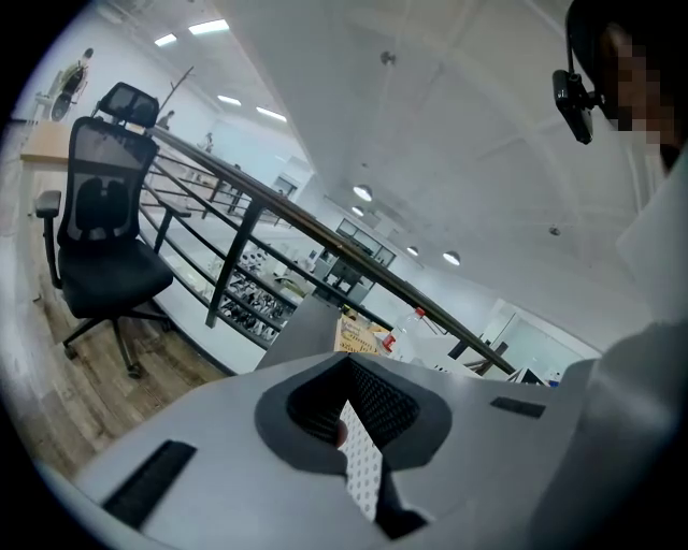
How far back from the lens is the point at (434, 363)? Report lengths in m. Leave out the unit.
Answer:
0.26
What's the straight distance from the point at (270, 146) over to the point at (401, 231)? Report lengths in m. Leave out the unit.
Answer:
5.74
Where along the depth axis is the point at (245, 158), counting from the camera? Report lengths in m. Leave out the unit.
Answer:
4.13
